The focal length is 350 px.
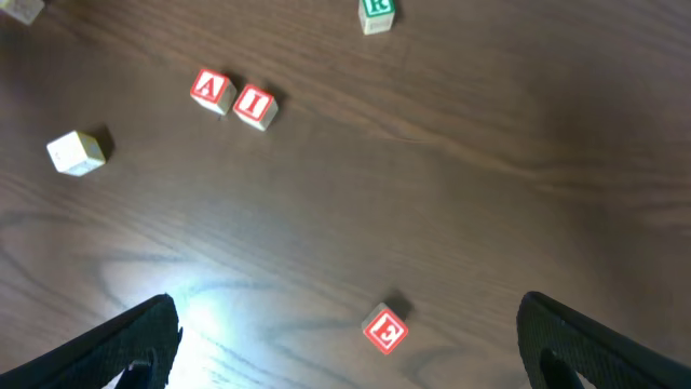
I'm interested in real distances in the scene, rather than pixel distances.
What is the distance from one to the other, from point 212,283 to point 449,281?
23.8 cm

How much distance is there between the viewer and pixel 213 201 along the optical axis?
0.359 m

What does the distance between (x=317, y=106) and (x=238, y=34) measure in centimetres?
12.1

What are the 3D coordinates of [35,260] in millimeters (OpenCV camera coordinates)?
(-310, 69, 350)

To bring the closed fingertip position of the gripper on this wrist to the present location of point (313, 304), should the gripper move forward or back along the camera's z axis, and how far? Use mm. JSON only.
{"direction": "forward", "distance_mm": 252}

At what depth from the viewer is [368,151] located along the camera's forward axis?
366mm

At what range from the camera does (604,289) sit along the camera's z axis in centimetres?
35.0

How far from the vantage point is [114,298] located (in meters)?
0.346

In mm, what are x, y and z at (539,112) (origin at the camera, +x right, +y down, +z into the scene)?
(211, -86, 373)

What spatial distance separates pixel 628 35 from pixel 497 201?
0.244 meters

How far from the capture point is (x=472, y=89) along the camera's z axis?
14.79 inches

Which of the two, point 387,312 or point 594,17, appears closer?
point 387,312

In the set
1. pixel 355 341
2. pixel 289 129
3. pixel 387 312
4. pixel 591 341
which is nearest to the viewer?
pixel 591 341

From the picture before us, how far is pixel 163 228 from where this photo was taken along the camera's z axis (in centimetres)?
35.5

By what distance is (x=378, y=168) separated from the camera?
364 mm

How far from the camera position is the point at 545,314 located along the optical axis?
80mm

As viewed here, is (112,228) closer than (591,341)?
No

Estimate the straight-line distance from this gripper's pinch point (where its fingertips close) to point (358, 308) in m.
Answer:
0.265

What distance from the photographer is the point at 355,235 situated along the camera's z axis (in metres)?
0.356

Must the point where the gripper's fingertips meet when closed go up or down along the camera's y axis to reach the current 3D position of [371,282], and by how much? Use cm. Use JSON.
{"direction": "down", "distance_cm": 5.5}

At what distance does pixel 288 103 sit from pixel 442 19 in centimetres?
19.3

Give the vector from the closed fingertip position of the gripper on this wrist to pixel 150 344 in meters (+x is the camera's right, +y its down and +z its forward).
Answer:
(-0.047, 0.002, -0.009)

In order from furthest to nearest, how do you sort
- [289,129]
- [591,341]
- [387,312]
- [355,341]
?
1. [289,129]
2. [355,341]
3. [387,312]
4. [591,341]

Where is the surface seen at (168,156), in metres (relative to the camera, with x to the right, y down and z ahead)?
(-0.181, -0.038, 0.364)

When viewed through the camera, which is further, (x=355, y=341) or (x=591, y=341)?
(x=355, y=341)

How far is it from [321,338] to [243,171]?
186 mm

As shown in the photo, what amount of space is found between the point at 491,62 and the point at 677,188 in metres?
0.234
